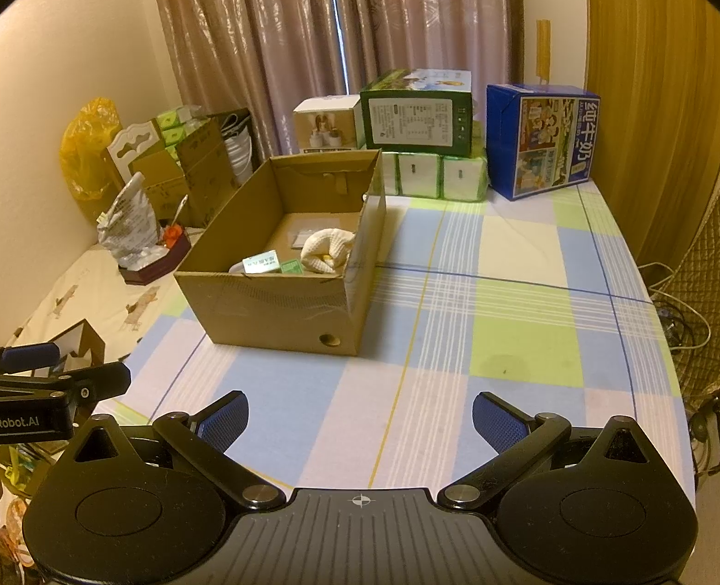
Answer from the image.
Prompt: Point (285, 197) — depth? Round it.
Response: 0.65 meters

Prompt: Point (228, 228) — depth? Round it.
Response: 0.48 meters

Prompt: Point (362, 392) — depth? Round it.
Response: 0.38 meters

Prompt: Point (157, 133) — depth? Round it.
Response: 1.34 meters

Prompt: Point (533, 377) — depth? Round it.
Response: 0.36 meters

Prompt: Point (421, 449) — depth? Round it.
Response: 0.32 meters

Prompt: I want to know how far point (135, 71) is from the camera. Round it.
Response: 1.32 meters

